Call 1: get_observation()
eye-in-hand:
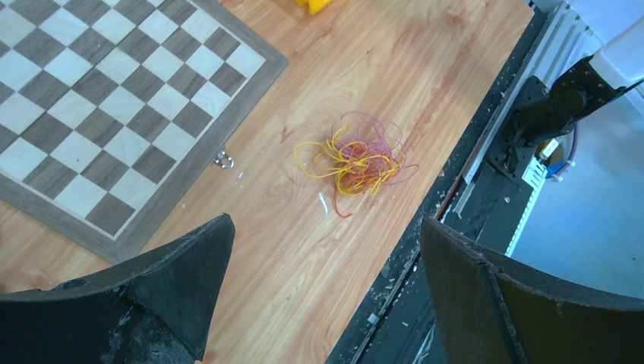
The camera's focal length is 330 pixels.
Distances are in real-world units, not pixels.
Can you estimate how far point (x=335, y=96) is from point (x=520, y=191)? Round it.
33 cm
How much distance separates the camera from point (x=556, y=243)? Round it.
53 cm
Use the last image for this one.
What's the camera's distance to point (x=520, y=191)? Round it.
51 cm
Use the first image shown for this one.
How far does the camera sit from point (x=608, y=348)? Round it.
5 cm
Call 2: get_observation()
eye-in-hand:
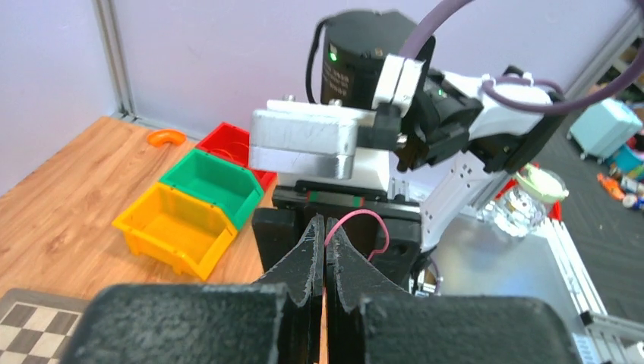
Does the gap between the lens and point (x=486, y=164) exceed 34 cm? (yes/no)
yes
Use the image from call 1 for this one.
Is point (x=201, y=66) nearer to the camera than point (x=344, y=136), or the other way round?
point (x=201, y=66)
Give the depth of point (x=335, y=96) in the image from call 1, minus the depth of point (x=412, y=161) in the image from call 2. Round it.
17 cm
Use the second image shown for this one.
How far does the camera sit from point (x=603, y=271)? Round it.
223 cm
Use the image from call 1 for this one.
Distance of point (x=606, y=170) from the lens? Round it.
60 cm
